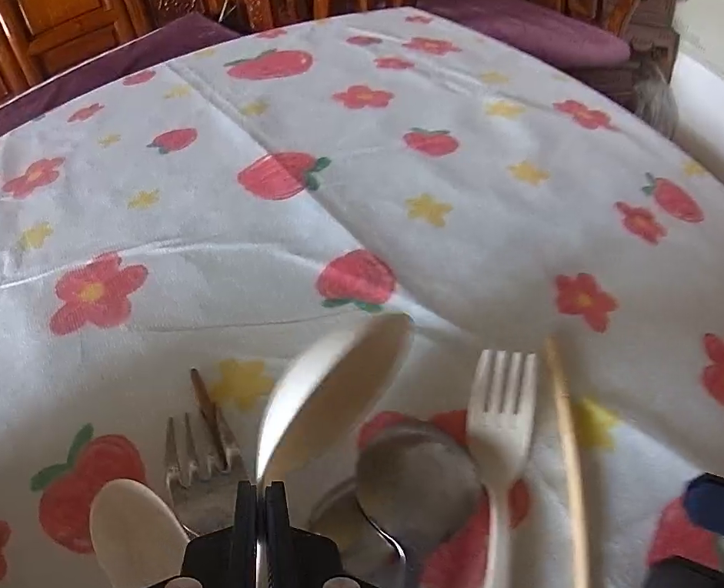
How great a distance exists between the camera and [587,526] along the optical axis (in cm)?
14.4

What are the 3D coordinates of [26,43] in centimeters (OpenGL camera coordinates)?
(-67.5, 60.2, -74.3)

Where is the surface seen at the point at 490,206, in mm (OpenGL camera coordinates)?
(73, 50, -256)

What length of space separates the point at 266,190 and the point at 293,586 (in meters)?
0.22

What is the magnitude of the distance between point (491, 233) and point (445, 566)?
163 mm

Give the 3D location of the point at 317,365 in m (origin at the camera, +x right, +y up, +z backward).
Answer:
(-0.012, -0.019, -0.124)

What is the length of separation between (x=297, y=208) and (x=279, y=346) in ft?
0.30

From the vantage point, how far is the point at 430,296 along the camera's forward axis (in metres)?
0.21

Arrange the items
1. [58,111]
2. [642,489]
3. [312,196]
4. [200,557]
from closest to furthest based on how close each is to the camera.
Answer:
[200,557], [642,489], [312,196], [58,111]

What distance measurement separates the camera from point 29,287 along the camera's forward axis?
21.7cm

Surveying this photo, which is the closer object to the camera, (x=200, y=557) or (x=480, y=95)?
(x=200, y=557)

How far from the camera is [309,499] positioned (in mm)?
150

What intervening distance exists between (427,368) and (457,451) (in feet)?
0.12

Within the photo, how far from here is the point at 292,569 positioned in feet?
0.26

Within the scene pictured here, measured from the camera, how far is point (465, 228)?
0.24 meters

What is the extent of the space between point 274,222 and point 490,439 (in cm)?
15.2

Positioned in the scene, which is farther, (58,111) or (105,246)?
(58,111)

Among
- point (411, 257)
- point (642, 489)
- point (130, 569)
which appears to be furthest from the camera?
point (411, 257)

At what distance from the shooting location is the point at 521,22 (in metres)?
0.81

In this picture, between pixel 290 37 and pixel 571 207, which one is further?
pixel 290 37

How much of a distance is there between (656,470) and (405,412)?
0.364 feet

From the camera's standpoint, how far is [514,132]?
0.32 metres

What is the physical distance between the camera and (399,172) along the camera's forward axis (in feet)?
0.90
